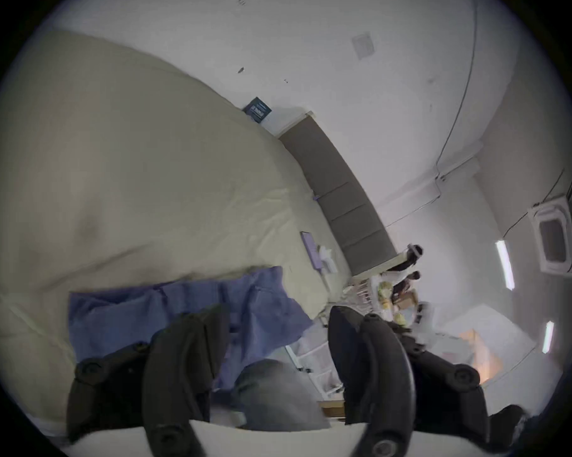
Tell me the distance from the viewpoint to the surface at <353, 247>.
~36.1 in.

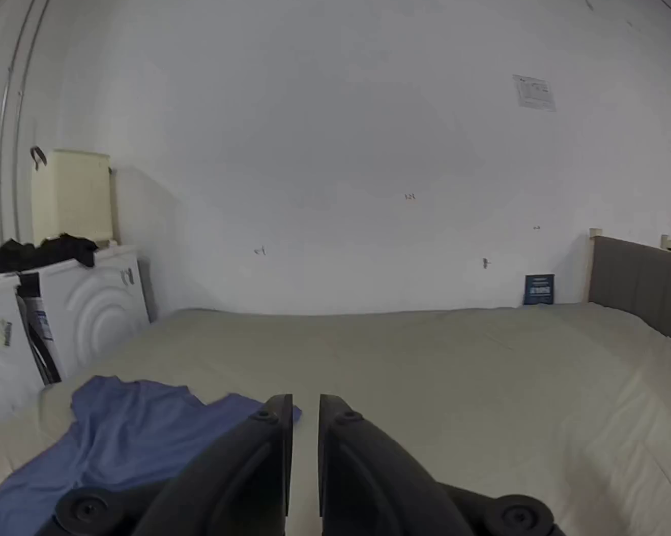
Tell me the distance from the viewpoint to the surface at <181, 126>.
~44.7 in.

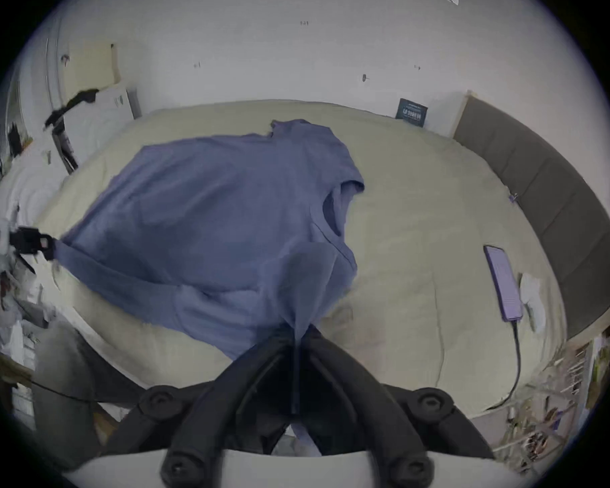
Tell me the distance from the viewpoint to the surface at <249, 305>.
~7.3 in.

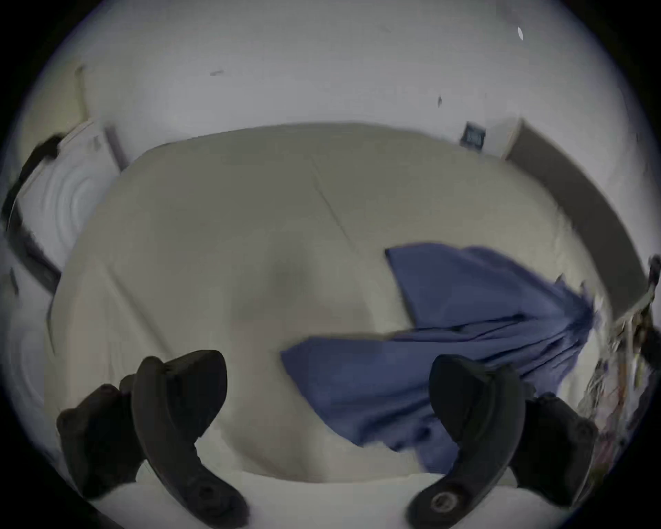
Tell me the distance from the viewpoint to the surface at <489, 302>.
~8.3 in.

